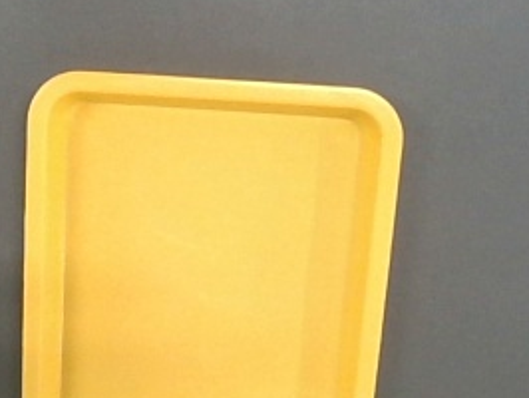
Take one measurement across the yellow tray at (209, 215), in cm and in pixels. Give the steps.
Real size ≈ 26.2 cm
Edge pixels: (24, 284), (382, 306)
Size in the image = √((382 - 24)² + (306 - 284)²) = 359 px
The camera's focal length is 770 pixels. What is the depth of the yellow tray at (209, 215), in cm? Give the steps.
Distance = focal length × real size / size in the image = 770 × 26.2 / 359 = 56.2 cm
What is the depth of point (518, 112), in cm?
55.9
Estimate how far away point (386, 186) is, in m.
0.543
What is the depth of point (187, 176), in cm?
57.4
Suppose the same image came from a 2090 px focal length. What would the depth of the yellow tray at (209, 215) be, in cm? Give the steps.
Distance = focal length × real size / size in the image = 2090 × 26.2 / 359 = 152.5 cm
